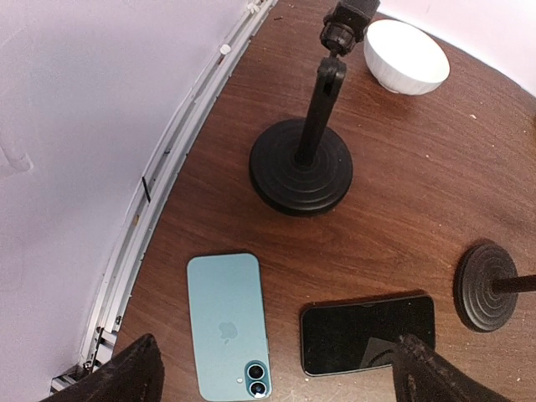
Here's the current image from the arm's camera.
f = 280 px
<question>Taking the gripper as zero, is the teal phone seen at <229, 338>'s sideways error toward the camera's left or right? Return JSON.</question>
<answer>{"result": "left"}</answer>
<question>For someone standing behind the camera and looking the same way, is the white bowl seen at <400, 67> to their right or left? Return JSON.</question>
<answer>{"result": "right"}</answer>
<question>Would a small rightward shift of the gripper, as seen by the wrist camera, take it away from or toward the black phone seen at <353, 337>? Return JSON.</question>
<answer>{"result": "toward"}</answer>
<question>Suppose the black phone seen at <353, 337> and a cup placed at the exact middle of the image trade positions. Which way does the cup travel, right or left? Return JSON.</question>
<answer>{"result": "right"}</answer>
